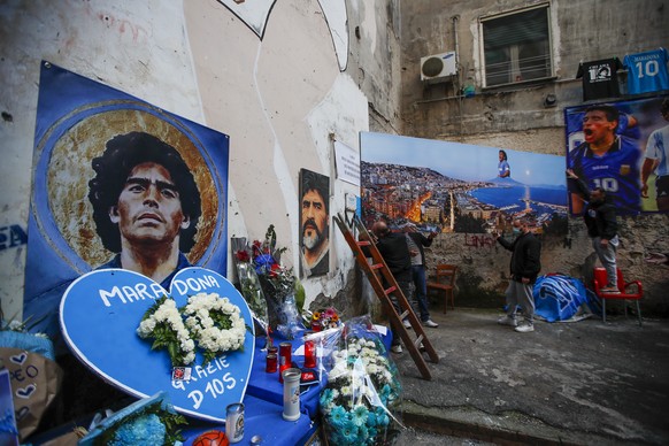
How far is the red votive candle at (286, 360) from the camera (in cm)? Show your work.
Endpoints: (281, 342), (281, 382)
Physical span ≈ 28.7 cm
Span in pixels = 382 - 342 = 40 px
Focal length ≈ 310 px
Depth = focal length * physical span / span in pixels = 310 * 28.7 / 40 = 222.4 cm
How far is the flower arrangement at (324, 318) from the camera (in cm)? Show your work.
Endpoints: (309, 323), (339, 315)
Physical span ≈ 31.0 cm
Span in pixels = sqrt((339 - 309)^2 + (323 - 315)^2) = 31 px
Depth = focal length * physical span / span in pixels = 310 * 31.0 / 31 = 310.0 cm
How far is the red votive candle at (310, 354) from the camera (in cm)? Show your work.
Endpoints: (310, 340), (310, 368)
Physical span ≈ 21.0 cm
Span in pixels = 368 - 340 = 28 px
Depth = focal length * physical span / span in pixels = 310 * 21.0 / 28 = 232.5 cm
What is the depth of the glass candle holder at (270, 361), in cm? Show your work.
Endpoints: (271, 353), (271, 373)
Physical span ≈ 14.3 cm
Span in pixels = 373 - 353 = 20 px
Depth = focal length * physical span / span in pixels = 310 * 14.3 / 20 = 221.7 cm
